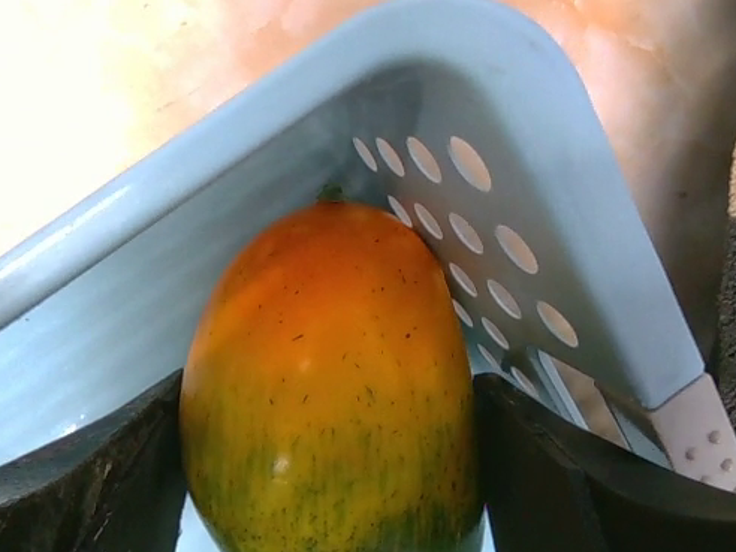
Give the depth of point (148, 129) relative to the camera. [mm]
Around 133 mm.
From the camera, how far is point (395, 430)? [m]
Roughly 0.097 m.
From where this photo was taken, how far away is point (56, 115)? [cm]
It's about 12.7 cm away.
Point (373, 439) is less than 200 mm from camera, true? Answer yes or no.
yes
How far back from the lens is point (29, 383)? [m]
Its depth is about 0.139 m.
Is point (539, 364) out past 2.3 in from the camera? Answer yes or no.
yes
